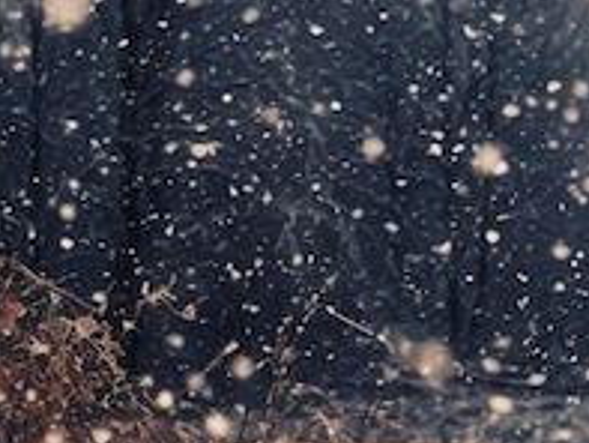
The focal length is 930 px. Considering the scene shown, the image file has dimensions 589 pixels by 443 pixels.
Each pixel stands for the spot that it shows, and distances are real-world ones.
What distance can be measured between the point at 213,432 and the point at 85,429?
799 mm

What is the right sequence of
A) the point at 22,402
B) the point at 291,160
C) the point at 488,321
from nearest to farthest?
the point at 22,402 → the point at 291,160 → the point at 488,321

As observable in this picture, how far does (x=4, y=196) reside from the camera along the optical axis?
13562mm

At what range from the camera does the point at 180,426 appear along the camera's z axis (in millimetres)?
6178

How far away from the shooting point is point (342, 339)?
2223 cm

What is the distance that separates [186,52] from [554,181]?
1469 centimetres

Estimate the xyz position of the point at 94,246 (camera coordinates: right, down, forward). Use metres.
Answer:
(-4.40, 0.55, 21.61)

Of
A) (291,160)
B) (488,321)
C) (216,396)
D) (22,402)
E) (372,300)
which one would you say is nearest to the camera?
(22,402)

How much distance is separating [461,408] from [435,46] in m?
10.6

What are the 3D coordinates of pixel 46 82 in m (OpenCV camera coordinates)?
(-4.14, -2.38, 16.31)

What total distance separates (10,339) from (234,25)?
29.3ft

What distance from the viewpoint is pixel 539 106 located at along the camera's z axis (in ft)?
80.5

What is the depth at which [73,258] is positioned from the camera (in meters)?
20.9

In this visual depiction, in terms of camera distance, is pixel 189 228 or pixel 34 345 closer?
pixel 34 345

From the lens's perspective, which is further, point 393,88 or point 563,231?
point 563,231

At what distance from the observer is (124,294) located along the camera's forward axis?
45.2 ft

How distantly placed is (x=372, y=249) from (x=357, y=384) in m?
3.39

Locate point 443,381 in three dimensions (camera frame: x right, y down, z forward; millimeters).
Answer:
(3260, 3430, 19863)

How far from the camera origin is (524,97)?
24.1m

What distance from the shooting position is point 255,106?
528 inches

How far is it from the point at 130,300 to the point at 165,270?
3919 millimetres

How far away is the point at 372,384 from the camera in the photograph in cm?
2018

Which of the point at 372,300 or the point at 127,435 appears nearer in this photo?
the point at 127,435
